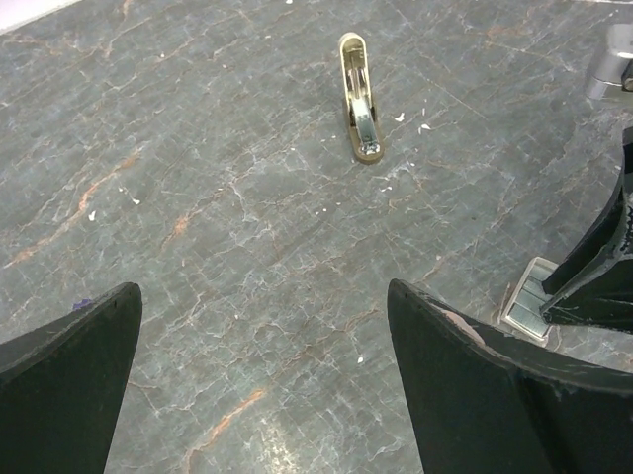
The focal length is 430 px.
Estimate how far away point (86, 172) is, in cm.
44.6
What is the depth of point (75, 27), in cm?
53.3
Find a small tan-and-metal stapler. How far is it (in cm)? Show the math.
Location: (360, 99)
Edge pixels: (347, 32), (369, 163)
Size in the image = sqrt((369 - 347)^2 + (163 - 32)^2) = 133 px
True size ≈ 11.3 cm
Depth = focal length * true size / size in the image = 430 * 11.3 / 133 = 36.5 cm
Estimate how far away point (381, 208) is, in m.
0.37
